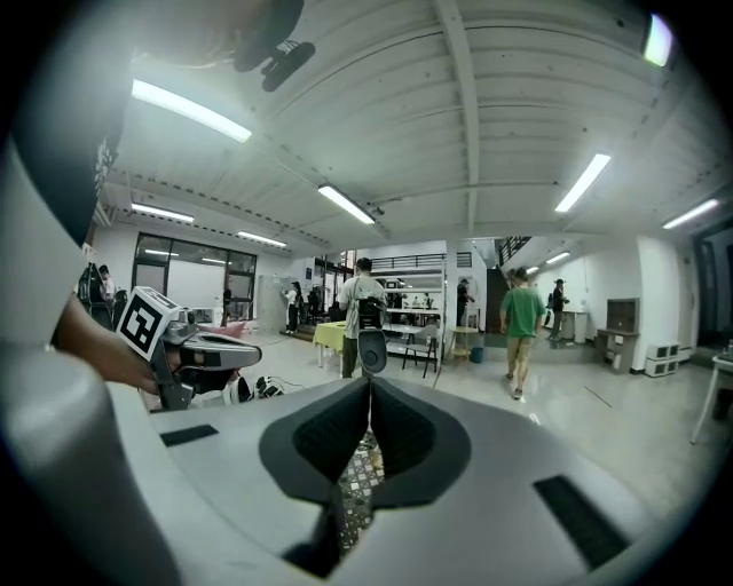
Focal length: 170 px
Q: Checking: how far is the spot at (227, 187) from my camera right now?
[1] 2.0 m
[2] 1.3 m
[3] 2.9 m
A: [1] 2.0 m
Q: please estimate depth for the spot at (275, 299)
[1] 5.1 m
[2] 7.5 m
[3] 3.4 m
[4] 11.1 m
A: [1] 5.1 m
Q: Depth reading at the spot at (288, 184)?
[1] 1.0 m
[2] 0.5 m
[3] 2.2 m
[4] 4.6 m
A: [3] 2.2 m
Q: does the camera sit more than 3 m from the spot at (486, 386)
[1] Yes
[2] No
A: [2] No
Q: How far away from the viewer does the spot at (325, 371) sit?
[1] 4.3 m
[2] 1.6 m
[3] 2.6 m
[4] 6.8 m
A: [3] 2.6 m
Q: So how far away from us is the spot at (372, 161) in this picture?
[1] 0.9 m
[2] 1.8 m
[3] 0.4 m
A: [2] 1.8 m
